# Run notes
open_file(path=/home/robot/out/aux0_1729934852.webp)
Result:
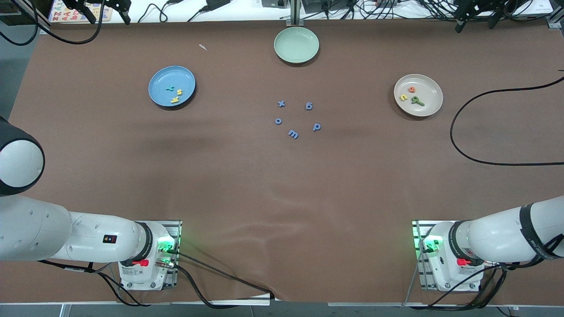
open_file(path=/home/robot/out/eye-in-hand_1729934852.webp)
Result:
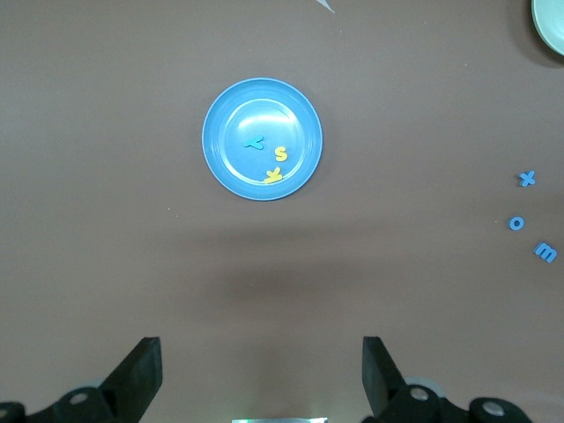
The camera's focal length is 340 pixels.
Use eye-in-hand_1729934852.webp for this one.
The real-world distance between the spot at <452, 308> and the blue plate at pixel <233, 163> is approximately 48.9 centimetres.
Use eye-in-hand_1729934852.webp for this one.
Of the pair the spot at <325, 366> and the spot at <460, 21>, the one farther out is the spot at <325, 366>.
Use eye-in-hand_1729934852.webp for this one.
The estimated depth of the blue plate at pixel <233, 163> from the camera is 58.6 centimetres.
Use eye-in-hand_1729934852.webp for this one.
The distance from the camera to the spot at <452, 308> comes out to 64.5 centimetres.
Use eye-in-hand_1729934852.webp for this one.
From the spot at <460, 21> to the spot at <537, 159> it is 27.1 centimetres.
